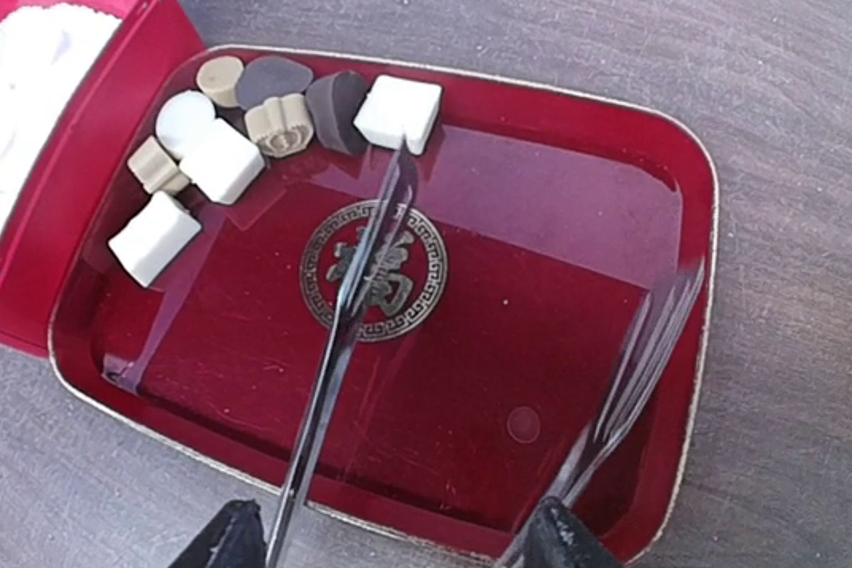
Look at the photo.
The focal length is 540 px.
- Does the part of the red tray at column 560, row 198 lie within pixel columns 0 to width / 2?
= no
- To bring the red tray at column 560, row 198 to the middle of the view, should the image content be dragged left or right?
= left
